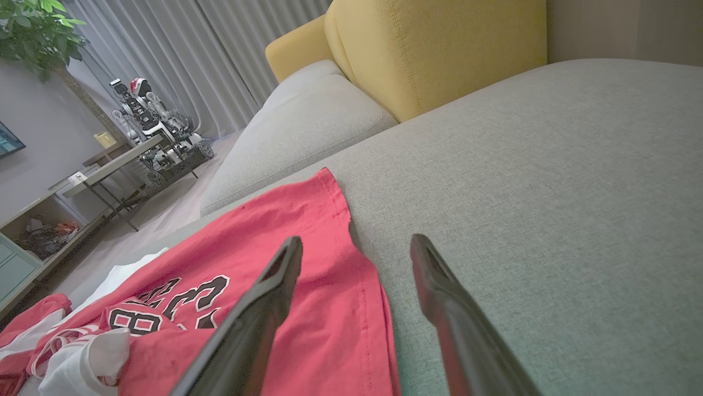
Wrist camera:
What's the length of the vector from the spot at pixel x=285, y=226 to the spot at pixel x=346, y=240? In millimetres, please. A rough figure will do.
109 mm
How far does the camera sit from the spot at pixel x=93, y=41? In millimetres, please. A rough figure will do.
2771 mm
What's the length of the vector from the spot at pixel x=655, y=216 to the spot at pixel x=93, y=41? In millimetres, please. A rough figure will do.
4290 mm
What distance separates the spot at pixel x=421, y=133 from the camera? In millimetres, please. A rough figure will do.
363 mm
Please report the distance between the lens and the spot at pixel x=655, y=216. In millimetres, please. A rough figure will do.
157 mm
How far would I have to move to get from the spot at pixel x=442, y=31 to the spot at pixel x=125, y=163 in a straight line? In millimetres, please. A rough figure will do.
2133 mm
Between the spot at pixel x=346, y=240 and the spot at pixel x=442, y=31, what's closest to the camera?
The spot at pixel x=346, y=240
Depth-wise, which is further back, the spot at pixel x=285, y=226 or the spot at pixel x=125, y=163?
The spot at pixel x=125, y=163
